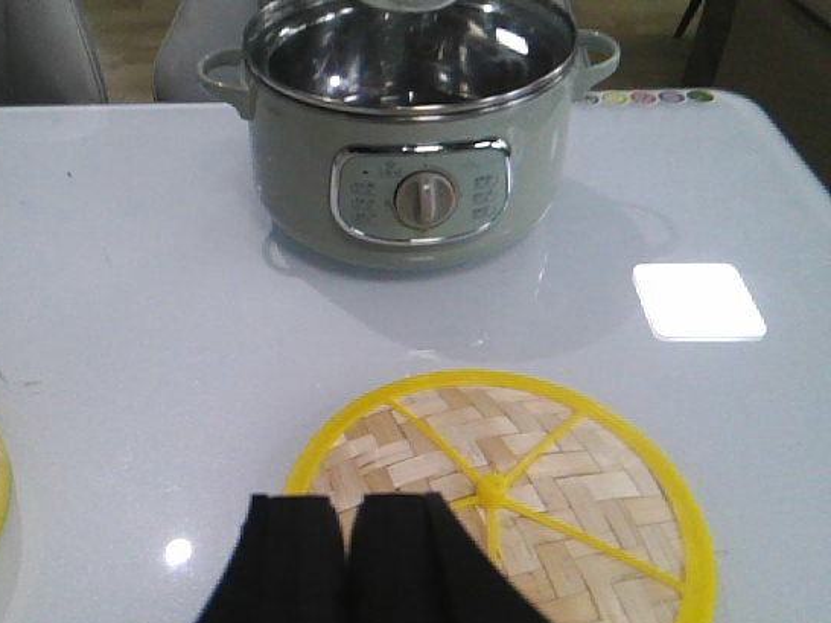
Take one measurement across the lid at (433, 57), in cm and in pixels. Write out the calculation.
Physical size ≈ 22.2 cm
Endpoints: (247, 57), (571, 57)
Apparent size = 571 − 247 = 324 px
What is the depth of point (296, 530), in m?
0.101
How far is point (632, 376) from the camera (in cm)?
49.5
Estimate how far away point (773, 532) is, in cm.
41.1
